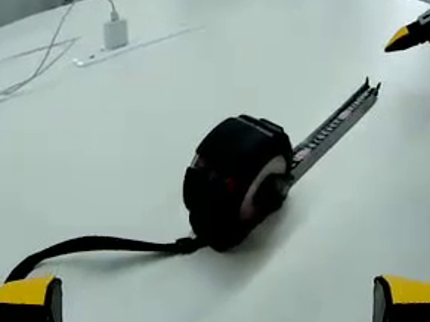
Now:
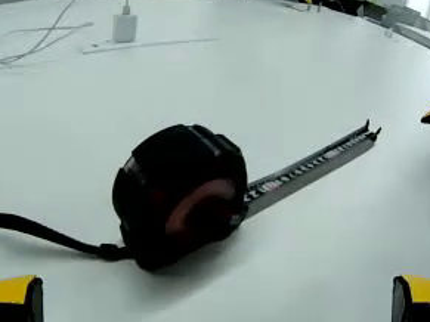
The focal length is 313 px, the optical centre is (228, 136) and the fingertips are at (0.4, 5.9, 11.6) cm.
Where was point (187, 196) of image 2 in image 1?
[255, 179]
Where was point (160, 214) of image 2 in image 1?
[235, 201]
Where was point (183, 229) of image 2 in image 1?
[253, 210]
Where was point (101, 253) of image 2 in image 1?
[179, 248]
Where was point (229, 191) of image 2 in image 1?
[282, 166]
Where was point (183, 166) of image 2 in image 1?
[247, 153]
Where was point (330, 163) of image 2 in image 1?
[345, 123]
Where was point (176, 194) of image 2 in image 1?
[246, 179]
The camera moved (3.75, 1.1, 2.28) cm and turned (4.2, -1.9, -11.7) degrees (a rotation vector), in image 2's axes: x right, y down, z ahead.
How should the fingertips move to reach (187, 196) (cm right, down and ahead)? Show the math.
Match in image 1: (255, 179)
Lens distortion: small
Corrected for the turn = (255, 179) rotated by (-4.2, 1.9, 11.7) degrees = (254, 208)
Disparity in x = 254 − 187 = 67 px
Pixels from centre = 254 − 228 = 26 px
Depth = (focal length × move right − pixels from centre × move ahead) / disparity = (313 × 3.75 − 26 × 2.28) / 67 = (1173.75 − 59.28) / 67 = 1114.47 / 67 = 16.6 cm
Right of the camera = (x − centre x) × depth / focal length = (187 − 228) × 16.6 / 313 = -2.2 cm
Down from the camera = (y − centre y) × depth / focal length = (196 − 136) × 16.6 / 313 = 3.2 cm
From the fingertips = (right, down, depth) − fingertips = (-2.2, 3.2, 16.6) − (0.4, 5.9, 11.6) = (-2.6, -2.7, 5.0) cm
Between the fingers? no
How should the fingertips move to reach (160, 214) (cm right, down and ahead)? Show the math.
Match in image 1: (235, 201)
Lens distortion: small
Corrected for the turn = (235, 201) rotated by (-4.2, 1.9, 11.7) degrees = (230, 226)
Disparity in x = 230 − 160 = 70 px
Pixels from centre = 230 − 228 = 2 px
Depth = (focal length × move right − pixels from centre × move ahead) / disparity = (313 × 3.75 − 2 × 2.28) / 70 = (1173.75 − 4.56) / 70 = 1169.19 / 70 = 16.7 cm
Right of the camera ≈ -3.8 cm
Down from the camera ≈ 4.3 cm
From the fingertips = (right, down, depth) − fingertips = (-3.8, 4.3, 16.7) − (0.4, 5.9, 11.6) = (-4.2, -1.6, 5.1) cm
Between the fingers? no
